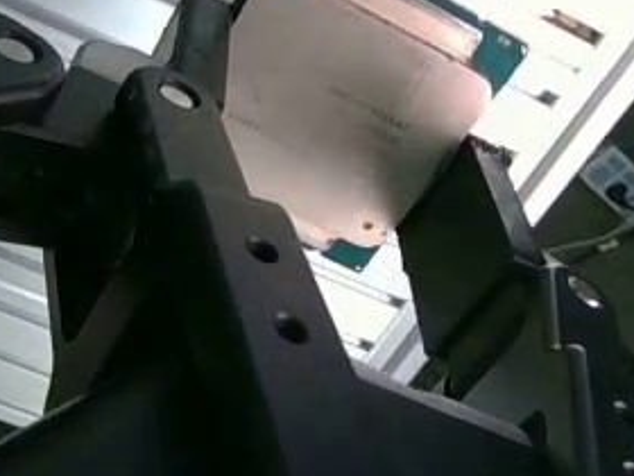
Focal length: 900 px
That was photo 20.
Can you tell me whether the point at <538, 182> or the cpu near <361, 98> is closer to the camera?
The cpu near <361, 98>
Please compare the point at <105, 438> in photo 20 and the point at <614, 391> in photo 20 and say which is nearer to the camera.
The point at <105, 438> in photo 20
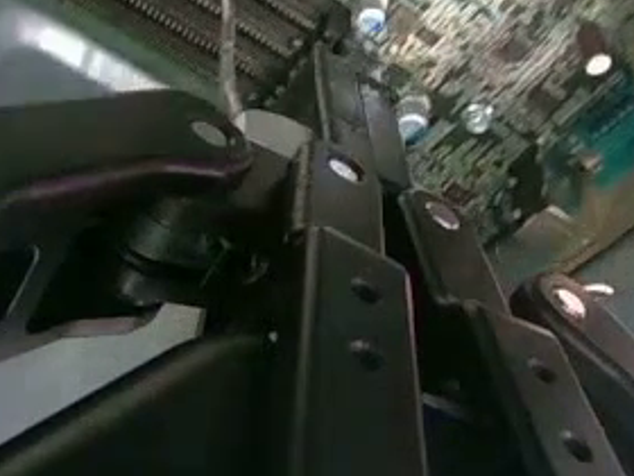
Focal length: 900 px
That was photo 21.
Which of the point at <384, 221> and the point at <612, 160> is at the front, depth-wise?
The point at <384, 221>
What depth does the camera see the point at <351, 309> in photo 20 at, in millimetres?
571 mm
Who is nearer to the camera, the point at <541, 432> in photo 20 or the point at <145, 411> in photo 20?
The point at <145, 411> in photo 20
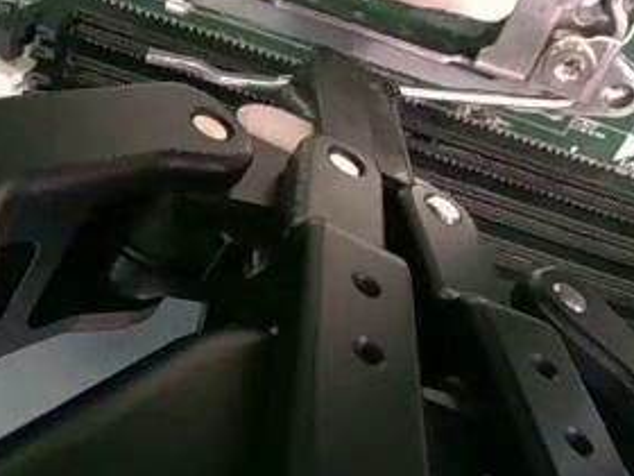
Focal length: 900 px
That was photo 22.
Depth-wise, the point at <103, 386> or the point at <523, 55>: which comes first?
The point at <103, 386>
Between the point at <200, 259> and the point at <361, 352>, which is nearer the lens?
The point at <361, 352>
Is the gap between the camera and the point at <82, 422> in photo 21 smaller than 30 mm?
No
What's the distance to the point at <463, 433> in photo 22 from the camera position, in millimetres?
95 mm
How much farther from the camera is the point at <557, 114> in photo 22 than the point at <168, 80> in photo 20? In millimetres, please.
52 mm
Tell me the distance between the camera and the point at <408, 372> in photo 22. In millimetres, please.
87 mm
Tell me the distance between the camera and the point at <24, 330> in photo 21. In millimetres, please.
101 mm
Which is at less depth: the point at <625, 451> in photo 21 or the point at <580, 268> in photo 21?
The point at <625, 451> in photo 21
